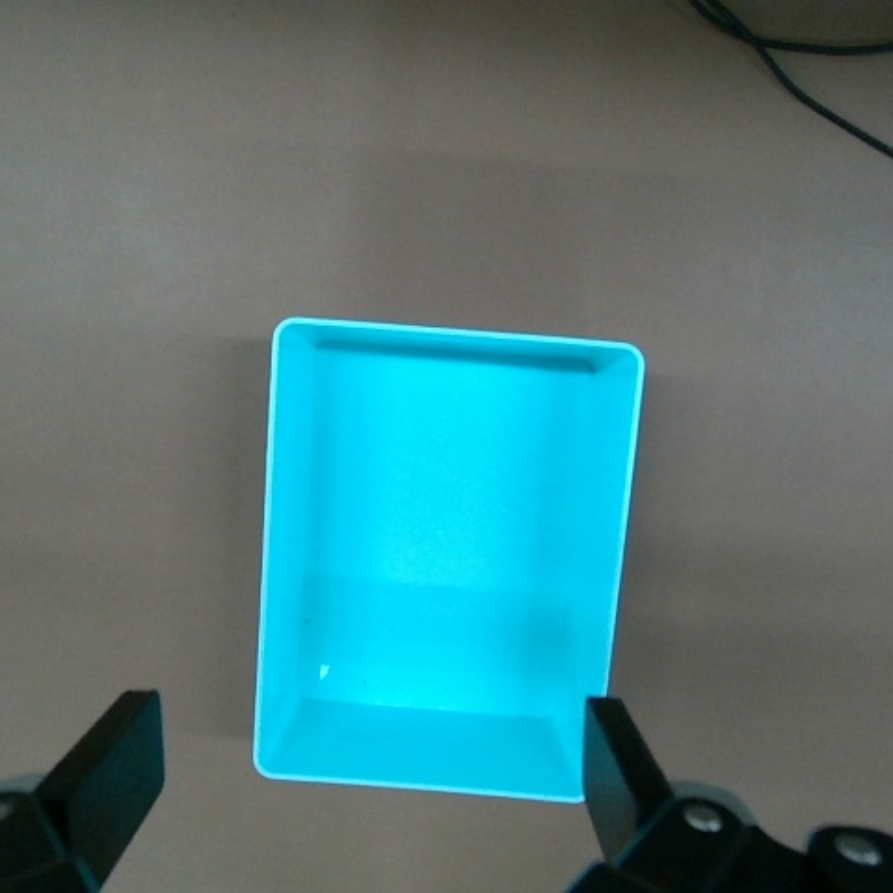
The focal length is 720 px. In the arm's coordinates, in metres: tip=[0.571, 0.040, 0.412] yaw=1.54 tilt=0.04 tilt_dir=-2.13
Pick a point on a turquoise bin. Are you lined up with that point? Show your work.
Turquoise bin: at (449, 466)
Going straight down, the gripper lands at: (426, 473)
Offset right in the picture ≈ 0.018 m
Offset up in the picture ≈ 0.006 m
Picture right, in the arm's axes = (cos(yaw), sin(yaw)) = (cos(1.54), sin(1.54)) = (0.031, 1.000)
Picture up, in the arm's axes = (-sin(yaw), cos(yaw)) = (-1.000, 0.031)
Move = offset right × picture right + offset up × picture up = 0.018 × (0.031, 1.000) + 0.006 × (-1.000, 0.031) = (-0.005, 0.018) m
Target = tip + move = (0.571, 0.040) + (-0.005, 0.018) = (0.566, 0.058) m
Length of the move = √((-0.005)² + 0.018²) = 0.019 m
Lined up (within 0.02 m)? 0.019 < 0.02, so yes
